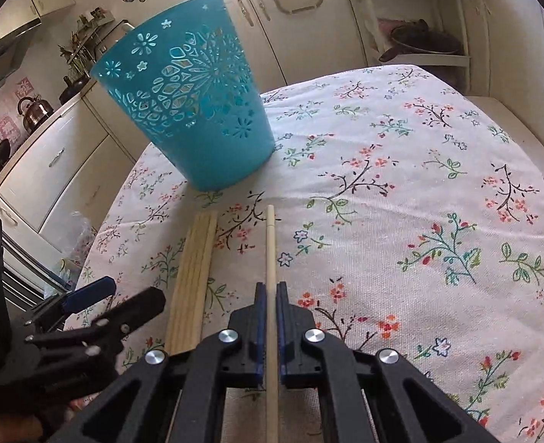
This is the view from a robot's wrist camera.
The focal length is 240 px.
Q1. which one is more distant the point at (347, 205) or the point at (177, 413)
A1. The point at (347, 205) lies farther out.

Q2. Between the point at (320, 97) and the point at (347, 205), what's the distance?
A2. roughly 18.9cm

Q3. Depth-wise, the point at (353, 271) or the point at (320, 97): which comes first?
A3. The closer one is the point at (353, 271).

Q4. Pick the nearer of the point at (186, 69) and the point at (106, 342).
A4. That would be the point at (106, 342).

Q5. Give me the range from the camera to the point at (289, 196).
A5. 17.6cm, roughly.

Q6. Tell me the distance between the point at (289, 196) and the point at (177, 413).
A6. It comes to 15.5cm.

